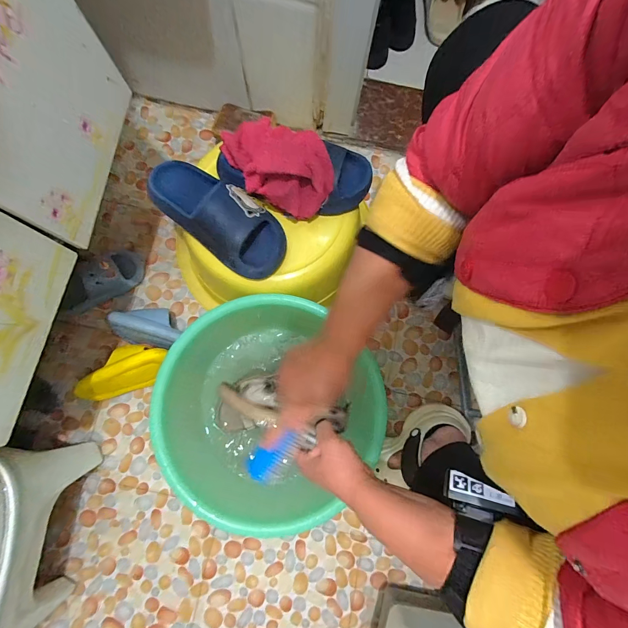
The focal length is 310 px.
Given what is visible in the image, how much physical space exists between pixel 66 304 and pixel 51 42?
0.473 metres

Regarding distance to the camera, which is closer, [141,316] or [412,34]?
[141,316]

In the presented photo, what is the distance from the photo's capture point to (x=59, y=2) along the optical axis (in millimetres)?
358

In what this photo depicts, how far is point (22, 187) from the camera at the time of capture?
0.356m

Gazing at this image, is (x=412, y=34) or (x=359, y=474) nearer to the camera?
(x=359, y=474)

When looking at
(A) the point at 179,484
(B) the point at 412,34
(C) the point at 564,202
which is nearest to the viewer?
(C) the point at 564,202

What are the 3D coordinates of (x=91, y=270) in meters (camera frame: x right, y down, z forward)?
(-0.460, -0.090, 0.645)

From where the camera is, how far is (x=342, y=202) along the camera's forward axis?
1.861ft

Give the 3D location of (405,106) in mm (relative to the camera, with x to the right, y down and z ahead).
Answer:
(235, -532, 802)

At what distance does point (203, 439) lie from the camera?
604mm

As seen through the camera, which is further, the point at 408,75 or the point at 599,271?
the point at 408,75

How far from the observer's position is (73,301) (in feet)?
2.132

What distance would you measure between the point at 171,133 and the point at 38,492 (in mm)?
776

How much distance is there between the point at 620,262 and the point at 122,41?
2.891ft

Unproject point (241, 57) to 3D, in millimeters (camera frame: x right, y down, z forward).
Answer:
(-148, -525, 640)

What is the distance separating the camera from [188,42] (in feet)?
2.039

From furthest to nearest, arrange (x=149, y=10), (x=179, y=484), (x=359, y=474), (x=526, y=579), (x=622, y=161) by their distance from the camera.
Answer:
(x=149, y=10) > (x=179, y=484) > (x=359, y=474) > (x=526, y=579) > (x=622, y=161)

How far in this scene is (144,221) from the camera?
736 millimetres

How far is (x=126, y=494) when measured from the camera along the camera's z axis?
2.124ft

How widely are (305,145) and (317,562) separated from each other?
0.775 meters

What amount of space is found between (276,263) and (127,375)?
380mm

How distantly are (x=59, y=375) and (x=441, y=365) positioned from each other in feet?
2.756

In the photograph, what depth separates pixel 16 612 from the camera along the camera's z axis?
1.641 ft
